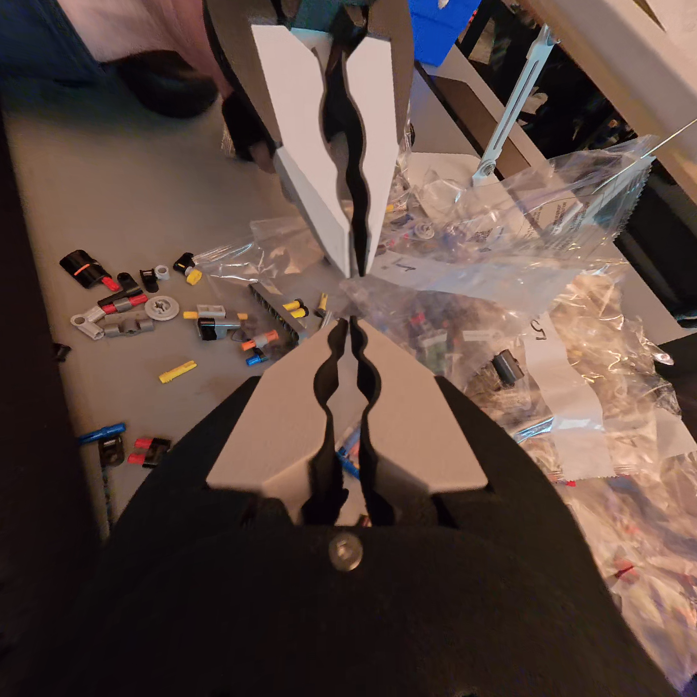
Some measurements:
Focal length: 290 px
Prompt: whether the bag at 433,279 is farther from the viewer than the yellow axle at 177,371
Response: Yep

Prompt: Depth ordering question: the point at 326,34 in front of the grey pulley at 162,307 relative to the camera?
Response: Yep

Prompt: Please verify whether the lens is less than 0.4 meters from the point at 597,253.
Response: Yep

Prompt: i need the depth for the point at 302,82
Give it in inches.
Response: Roughly 5 inches

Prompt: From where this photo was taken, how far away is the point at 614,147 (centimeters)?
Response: Roughly 18 centimeters

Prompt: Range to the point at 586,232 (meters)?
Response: Roughly 0.17 meters

